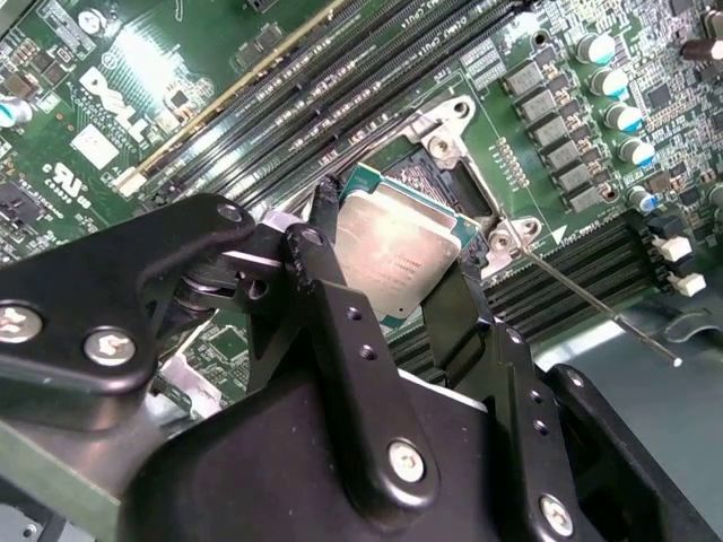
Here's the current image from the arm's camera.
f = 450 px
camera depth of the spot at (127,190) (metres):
0.17
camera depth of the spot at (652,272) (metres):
0.18
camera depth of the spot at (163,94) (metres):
0.15
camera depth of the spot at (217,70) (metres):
0.15
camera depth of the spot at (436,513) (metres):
0.07
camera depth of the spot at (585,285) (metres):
0.19
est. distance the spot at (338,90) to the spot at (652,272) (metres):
0.14
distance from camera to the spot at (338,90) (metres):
0.15
